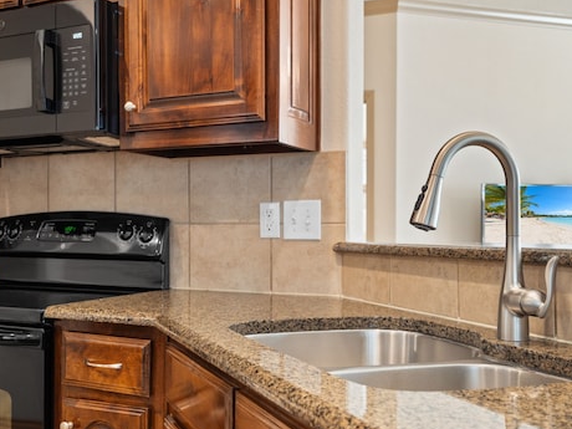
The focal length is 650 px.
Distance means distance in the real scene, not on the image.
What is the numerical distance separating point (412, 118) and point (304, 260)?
9.35 feet

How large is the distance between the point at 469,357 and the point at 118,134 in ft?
3.96

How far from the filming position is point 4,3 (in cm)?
207

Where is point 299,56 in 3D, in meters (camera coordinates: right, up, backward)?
(0.04, 0.46, -1.90)

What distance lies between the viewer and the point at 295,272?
2.09m

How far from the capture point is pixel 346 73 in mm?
2026

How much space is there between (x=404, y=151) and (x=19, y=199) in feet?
9.36

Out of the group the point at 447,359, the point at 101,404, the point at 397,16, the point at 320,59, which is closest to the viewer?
the point at 447,359

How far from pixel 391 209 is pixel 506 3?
1.71 metres

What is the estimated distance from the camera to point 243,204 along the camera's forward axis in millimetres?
2161

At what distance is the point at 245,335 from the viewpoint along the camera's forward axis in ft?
4.84

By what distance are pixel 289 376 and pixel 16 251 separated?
1.77 meters

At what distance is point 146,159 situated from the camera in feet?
7.53

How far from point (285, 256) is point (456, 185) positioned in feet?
9.60

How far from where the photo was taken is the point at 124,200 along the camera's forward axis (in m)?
2.32

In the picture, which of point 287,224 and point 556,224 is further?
point 556,224

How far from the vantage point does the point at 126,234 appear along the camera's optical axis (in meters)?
2.24

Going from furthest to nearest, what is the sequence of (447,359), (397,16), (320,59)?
(397,16)
(320,59)
(447,359)

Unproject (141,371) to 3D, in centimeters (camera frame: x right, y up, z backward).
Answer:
(-36, -39, -159)

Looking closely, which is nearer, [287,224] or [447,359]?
[447,359]

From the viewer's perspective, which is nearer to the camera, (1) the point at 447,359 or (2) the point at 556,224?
(1) the point at 447,359

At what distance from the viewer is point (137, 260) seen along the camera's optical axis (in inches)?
86.9

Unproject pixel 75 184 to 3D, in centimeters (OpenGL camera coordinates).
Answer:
(-80, 11, -241)
